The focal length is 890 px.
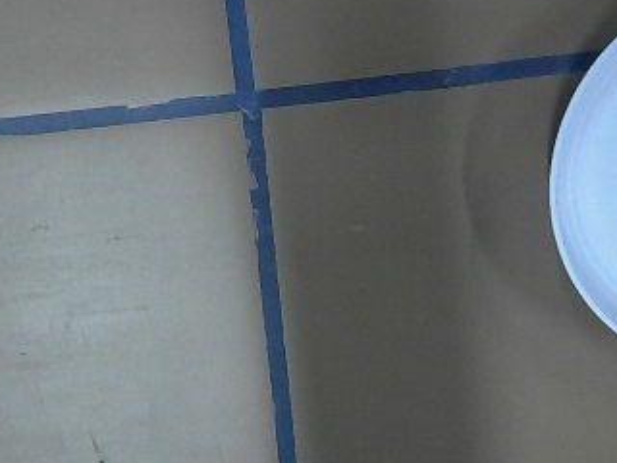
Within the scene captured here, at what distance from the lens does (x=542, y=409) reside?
0.520 metres

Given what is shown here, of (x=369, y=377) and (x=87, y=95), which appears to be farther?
(x=369, y=377)

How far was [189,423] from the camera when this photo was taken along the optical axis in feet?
1.655

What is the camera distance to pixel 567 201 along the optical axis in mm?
485

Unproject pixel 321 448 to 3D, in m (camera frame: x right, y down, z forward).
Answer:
(0.006, 0.122, 0.514)

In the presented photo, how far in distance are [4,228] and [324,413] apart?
205 mm

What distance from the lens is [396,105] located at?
474mm

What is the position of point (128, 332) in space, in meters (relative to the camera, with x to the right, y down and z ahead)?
(-0.100, 0.056, 0.490)

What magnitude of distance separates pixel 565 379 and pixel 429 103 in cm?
17.4

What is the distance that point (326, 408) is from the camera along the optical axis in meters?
0.509

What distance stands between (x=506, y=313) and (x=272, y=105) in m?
0.172

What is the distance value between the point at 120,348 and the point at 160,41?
6.69 inches

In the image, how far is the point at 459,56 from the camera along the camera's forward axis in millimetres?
471

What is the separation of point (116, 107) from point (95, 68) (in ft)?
0.075

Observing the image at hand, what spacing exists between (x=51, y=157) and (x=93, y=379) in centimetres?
12.7

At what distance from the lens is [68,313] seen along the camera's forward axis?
485mm

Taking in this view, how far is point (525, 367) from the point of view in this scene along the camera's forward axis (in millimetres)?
513

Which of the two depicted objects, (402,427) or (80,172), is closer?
(80,172)

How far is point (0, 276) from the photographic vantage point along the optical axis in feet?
1.564

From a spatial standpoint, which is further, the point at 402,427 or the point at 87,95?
the point at 402,427

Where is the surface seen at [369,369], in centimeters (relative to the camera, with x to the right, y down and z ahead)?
(3.3, 7.6, 50.6)
